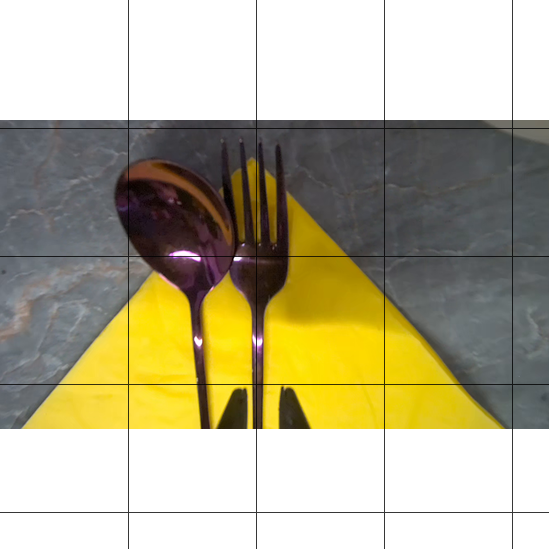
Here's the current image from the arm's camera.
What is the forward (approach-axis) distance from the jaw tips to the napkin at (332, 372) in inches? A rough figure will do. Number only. 1
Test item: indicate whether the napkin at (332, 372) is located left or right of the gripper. right
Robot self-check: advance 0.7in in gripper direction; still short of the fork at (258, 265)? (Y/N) Y
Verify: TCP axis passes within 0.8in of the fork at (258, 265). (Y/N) N
